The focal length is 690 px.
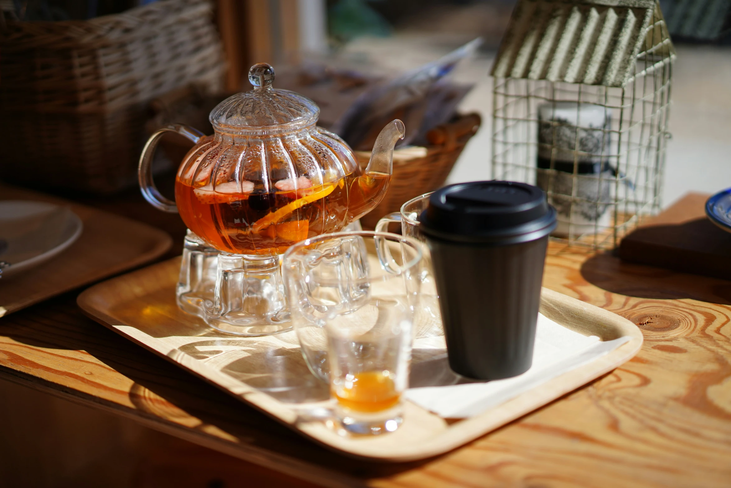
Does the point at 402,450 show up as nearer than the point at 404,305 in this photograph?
Yes

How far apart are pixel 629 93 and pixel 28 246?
841mm

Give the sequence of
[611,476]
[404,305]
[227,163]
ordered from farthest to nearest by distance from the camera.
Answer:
[227,163] → [404,305] → [611,476]

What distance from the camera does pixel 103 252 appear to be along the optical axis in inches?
31.4

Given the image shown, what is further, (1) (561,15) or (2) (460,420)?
(1) (561,15)

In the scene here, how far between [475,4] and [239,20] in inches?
20.1

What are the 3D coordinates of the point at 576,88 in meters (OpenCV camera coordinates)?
(0.35, -0.26, 1.14)

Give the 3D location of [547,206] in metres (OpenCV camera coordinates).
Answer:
(0.12, -0.03, 0.46)

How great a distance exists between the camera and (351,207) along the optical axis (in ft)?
2.01

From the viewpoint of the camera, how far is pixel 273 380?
518mm

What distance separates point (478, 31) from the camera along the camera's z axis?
1093 millimetres

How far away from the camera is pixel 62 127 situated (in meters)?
0.91

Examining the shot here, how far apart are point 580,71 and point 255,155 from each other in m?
0.34

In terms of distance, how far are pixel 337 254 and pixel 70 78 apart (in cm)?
52

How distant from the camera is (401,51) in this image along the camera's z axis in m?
1.21

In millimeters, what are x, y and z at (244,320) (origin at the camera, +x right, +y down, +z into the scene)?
(-109, 68, 613)

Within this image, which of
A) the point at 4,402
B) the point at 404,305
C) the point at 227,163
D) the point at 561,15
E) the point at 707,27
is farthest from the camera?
the point at 4,402

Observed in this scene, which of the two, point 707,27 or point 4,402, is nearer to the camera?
point 707,27

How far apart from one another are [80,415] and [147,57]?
588 millimetres

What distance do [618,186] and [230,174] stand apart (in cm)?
45

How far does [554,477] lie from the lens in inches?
16.0

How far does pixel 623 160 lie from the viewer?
1060mm

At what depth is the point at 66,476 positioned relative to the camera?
1095 millimetres
